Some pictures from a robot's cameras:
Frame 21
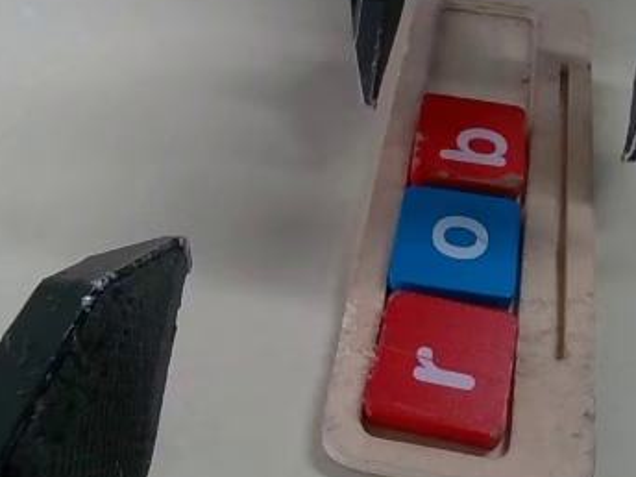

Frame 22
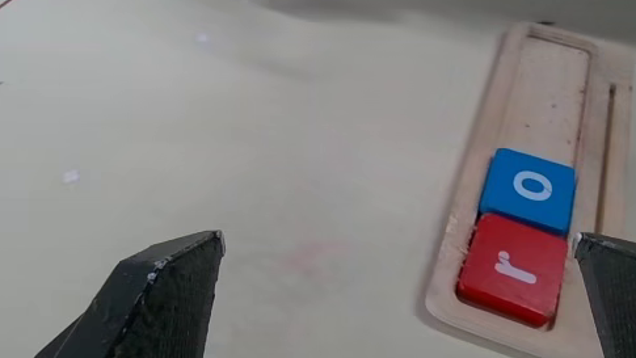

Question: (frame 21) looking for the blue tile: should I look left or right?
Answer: right

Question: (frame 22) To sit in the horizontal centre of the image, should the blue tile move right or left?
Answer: left

